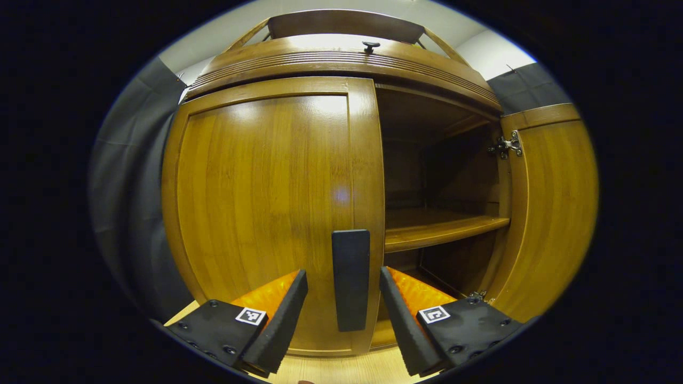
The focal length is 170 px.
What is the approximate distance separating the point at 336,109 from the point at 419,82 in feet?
0.459

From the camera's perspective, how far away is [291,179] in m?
0.160

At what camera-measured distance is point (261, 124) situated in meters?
0.153

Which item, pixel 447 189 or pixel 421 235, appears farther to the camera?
pixel 447 189

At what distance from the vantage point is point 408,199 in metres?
0.530

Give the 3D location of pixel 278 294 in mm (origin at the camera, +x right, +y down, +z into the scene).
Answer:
(-47, 86, 102)

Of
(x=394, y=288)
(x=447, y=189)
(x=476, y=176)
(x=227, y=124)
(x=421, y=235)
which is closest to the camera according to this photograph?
(x=394, y=288)

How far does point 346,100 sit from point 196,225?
0.239 m

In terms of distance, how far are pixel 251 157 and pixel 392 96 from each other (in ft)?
0.686

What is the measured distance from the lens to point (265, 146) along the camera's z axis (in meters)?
0.155

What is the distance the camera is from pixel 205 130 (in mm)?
142

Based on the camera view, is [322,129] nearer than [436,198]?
Yes

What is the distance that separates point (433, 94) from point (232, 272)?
0.382m

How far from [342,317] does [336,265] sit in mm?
79

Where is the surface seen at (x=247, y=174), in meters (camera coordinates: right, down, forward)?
(-0.095, -0.023, 0.154)

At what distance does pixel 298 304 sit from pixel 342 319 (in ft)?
0.221

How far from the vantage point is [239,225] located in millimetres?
154

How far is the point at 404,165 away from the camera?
1.687ft

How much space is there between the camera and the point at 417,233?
0.693 feet

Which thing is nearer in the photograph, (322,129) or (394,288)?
(394,288)

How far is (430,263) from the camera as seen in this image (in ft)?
1.565

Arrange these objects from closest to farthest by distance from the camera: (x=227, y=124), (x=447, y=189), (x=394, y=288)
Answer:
(x=394, y=288) → (x=227, y=124) → (x=447, y=189)

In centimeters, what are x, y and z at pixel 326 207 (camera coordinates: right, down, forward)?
(-1.4, 1.4, 16.5)
